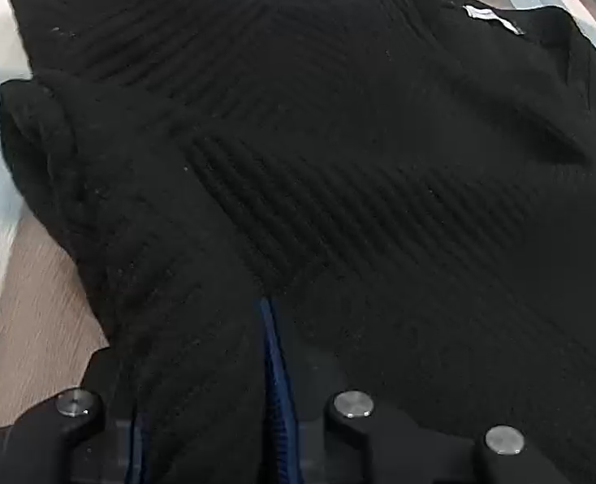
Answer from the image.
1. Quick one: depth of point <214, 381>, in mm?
97 millimeters
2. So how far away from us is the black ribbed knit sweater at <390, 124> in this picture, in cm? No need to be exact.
22 centimeters
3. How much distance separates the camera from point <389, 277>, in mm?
183 millimeters
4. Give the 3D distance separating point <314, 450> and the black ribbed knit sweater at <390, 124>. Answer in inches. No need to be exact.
7 inches
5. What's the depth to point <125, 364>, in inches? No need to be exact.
4 inches
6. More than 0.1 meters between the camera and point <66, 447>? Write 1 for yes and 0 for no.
0
